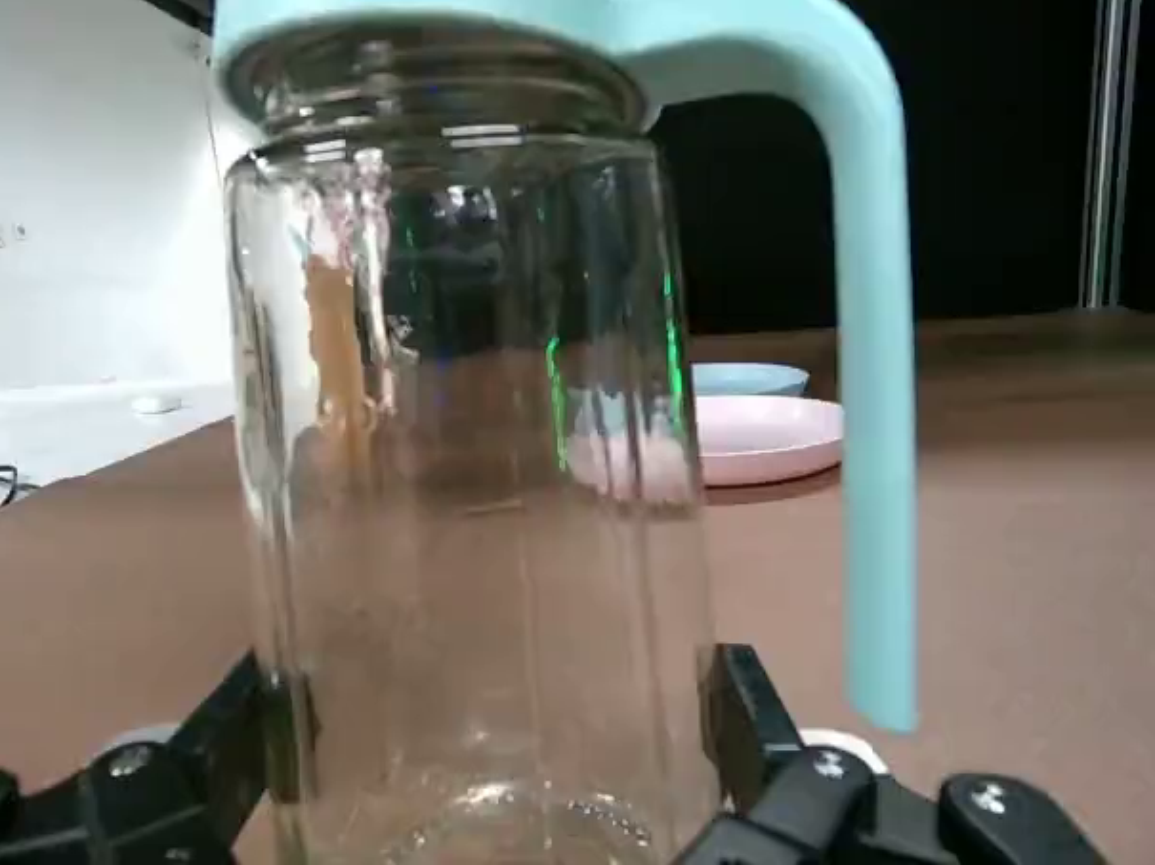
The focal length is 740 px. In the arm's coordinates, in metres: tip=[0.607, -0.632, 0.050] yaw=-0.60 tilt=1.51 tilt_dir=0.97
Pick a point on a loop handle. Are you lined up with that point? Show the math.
Loop handle: at (867, 329)
Going straight down, the gripper lands at: (531, 863)
Error right in the picture ~ 0.062 m
Error up in the picture ~ -0.035 m, ignoring height (the point only appears above the landing spot because of the viewpoint)
Picture right, in the arm's axes = (cos(yaw), sin(yaw)) = (cos(-0.60), sin(-0.60)) = (0.825, -0.565)
Picture up, in the arm's axes = (-sin(yaw), cos(yaw)) = (0.565, 0.825)
Move = error right * picture right + error up * picture up = 0.062 * (0.825, -0.565) + (-0.035) * (0.565, 0.825) = (0.031, -0.064) m
Target = tip + move = (0.607, -0.632) + (0.031, -0.064) = (0.638, -0.696) m
Distance to move = sqrt(0.031**2 + (-0.064)**2) = 0.071 m
Lined up (within 0.02 m)? 0.071 >= 0.02, so no
